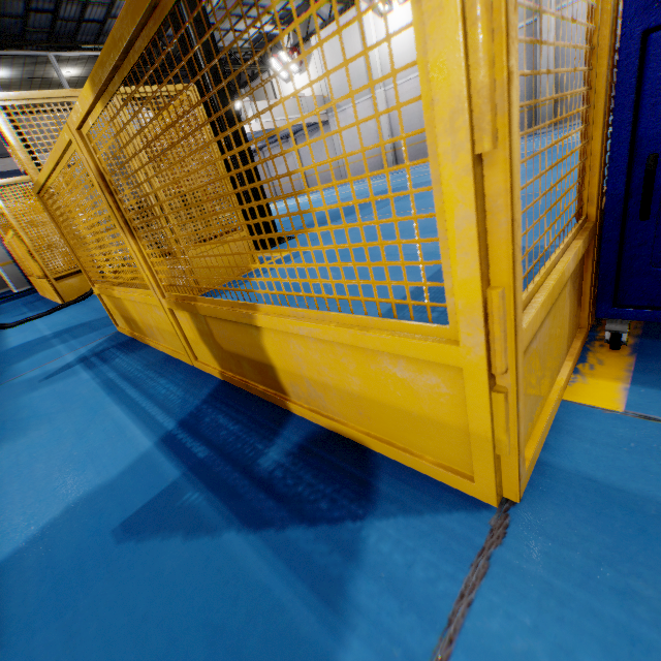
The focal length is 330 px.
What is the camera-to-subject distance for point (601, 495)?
0.88m

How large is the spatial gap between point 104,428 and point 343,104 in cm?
2324

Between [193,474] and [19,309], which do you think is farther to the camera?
[19,309]

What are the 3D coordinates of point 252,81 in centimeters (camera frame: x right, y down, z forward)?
(-562, -1797, 2381)

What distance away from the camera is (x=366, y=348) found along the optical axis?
1003 millimetres

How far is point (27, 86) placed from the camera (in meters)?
13.5

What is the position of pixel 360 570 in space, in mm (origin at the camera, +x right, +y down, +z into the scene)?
(80, 634, 873)

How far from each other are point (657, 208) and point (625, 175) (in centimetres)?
15

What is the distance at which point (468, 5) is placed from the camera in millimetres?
469

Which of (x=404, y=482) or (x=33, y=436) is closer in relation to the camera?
(x=404, y=482)

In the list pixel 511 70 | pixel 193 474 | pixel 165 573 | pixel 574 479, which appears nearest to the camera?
pixel 511 70

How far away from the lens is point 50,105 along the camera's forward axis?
1585 cm

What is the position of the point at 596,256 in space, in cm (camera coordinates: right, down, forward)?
(110, -30, 136)

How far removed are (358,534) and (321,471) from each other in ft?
0.91

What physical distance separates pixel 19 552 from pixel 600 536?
6.23ft

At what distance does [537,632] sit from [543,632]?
12 mm

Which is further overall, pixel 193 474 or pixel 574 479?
pixel 193 474

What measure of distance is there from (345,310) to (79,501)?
1820mm

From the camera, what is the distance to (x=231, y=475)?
1295 mm

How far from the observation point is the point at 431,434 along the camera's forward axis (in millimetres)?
995

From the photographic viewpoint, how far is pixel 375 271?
3.14 meters

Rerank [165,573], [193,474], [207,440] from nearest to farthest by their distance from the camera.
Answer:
[165,573] < [193,474] < [207,440]

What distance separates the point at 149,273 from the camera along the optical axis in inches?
77.2
